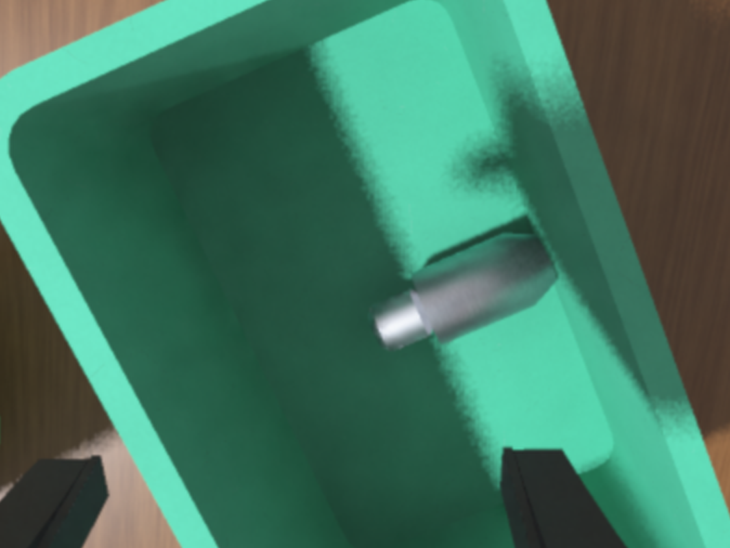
Would you say the plug @ 465,292 or the point at 511,391 is farther from the camera? the point at 511,391
With the point at 78,88 as zero, what's the depth of the point at 203,95? 6.1 cm
What's the z-distance of the bin @ 264,260 from the camera? 17.9 cm
which of the point at 195,385 and the point at 636,225 does the camera see from farther away the point at 636,225
Distance of the point at 378,153 from the lens? 17.2 cm
is the point at 517,212 closer than 40 cm to the camera
Write 1 for yes and 0 for no. 1
Checking: how far is the point at 203,95 from the bin @ 264,260? 4.3 cm
